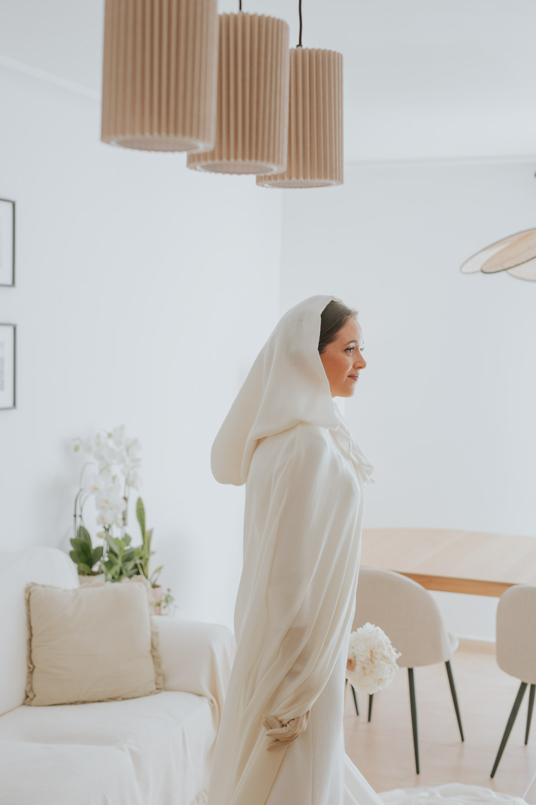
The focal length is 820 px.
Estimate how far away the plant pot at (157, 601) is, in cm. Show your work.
Opposite edges: (156, 586), (160, 615)
Physical size ≈ 13.1 cm
Size in pixels = √((160 - 156)² + (615 - 586)²) = 29 px
Distance = focal length · physical size / size in pixels = 820 · 13.1 / 29 = 370.4 cm
